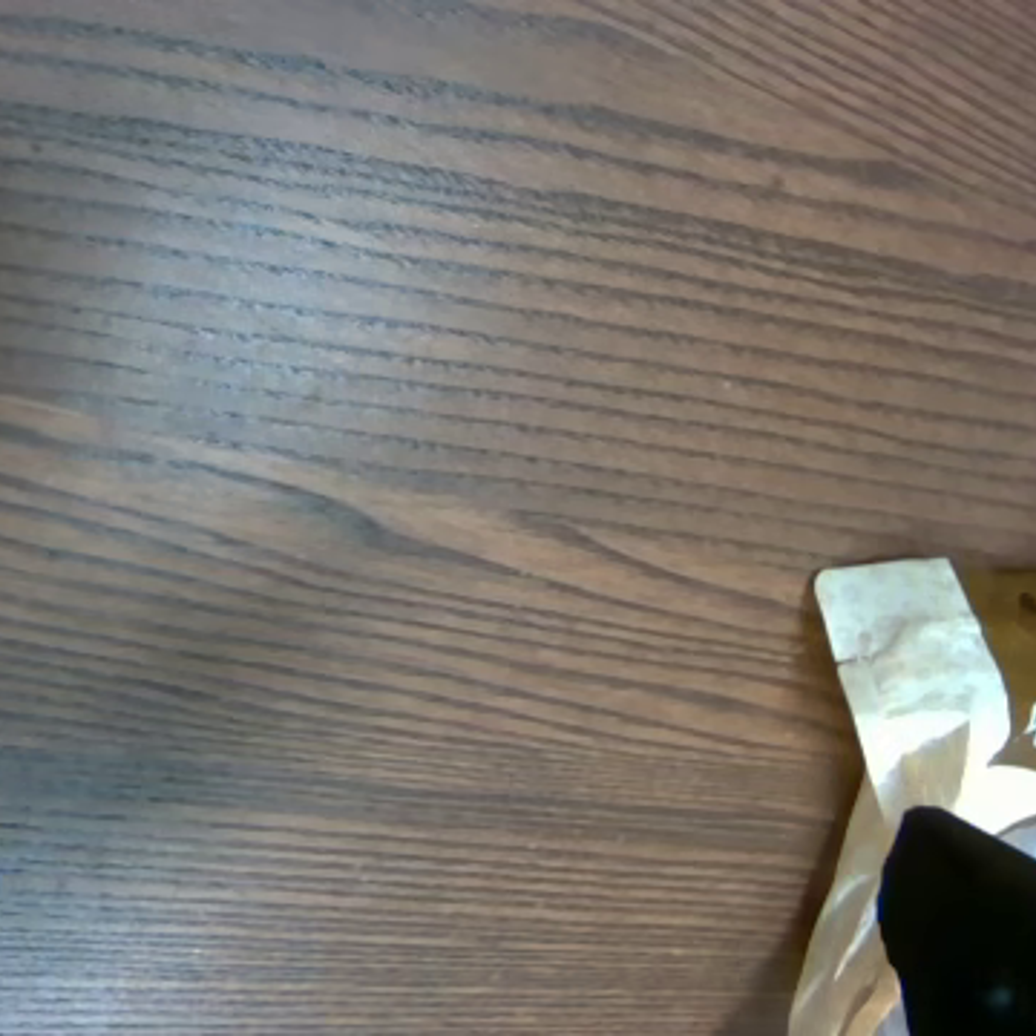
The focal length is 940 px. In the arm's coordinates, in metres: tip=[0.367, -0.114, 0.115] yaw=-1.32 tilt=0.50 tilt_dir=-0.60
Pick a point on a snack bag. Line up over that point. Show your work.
Snack bag: pixel (997, 660)
Where the gripper would land: (206, 601)
Gap right in the image ≈ 0.211 m
Gap up in the image ≈ -0.026 m
Image right, in the arm's axes = (cos(yaw), sin(yaw)) = (cos(-1.32), sin(-1.32)) = (0.248, -0.969)
Image up, in the arm's axes = (-sin(yaw), cos(yaw)) = (0.969, 0.248)
Move = gap right * image right + gap up * image up = 0.211 * (0.248, -0.969) + (-0.026) * (0.969, 0.248) = (0.027, -0.211) m
Target = tip + move = (0.367, -0.114) + (0.027, -0.211) = (0.394, -0.325) m
Length of the move = sqrt(0.027^2 + (-0.211)^2) = 0.213 m
Lined up already (within 0.02 m)? 0.213 >= 0.02, so no
